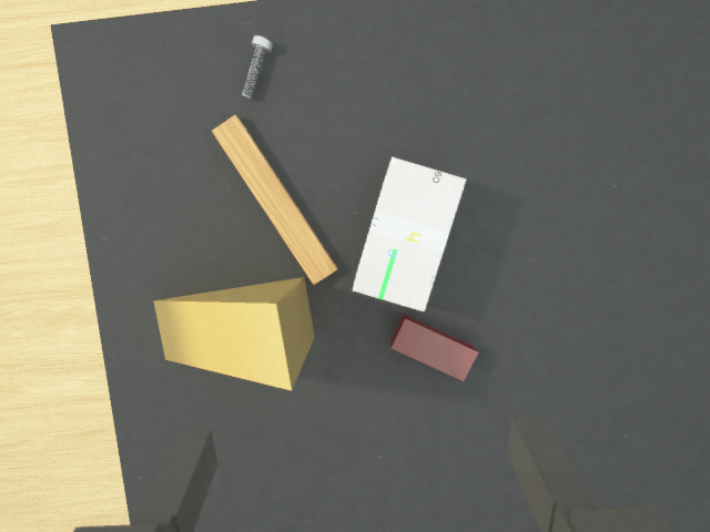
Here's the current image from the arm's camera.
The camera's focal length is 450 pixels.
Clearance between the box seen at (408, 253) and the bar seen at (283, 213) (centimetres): 1.6 cm
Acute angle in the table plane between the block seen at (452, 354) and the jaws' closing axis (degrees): 27 deg
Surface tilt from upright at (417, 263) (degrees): 90 deg
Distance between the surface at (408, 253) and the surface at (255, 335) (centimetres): 12.3 cm
